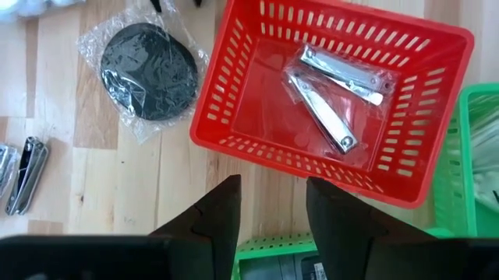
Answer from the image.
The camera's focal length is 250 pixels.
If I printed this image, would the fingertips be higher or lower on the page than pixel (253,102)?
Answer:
lower
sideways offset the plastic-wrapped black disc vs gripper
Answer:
left by 10.3 cm
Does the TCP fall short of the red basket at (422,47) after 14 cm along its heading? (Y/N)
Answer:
N
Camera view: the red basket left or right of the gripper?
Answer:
right
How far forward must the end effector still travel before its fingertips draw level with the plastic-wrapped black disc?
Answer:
roughly 14.4 cm
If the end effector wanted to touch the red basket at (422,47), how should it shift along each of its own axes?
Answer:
right by 10.5 cm / up by 5.6 cm / forward by 8.5 cm
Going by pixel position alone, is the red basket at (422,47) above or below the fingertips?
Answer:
above
